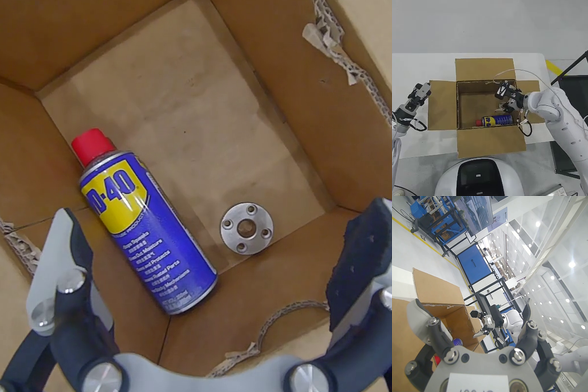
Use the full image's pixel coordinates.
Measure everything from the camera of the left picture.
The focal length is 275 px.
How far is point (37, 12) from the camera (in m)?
0.210
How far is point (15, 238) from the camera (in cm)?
16.5
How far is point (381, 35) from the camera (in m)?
0.140
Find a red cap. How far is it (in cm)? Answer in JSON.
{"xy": [92, 146], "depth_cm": 25.5}
